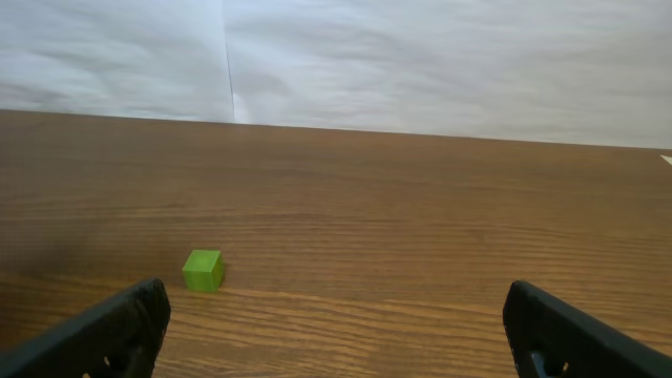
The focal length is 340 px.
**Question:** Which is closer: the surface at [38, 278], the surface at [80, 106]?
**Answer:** the surface at [38, 278]

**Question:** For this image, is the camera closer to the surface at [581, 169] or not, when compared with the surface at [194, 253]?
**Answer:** no

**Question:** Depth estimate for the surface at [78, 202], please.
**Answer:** about 42.6 cm

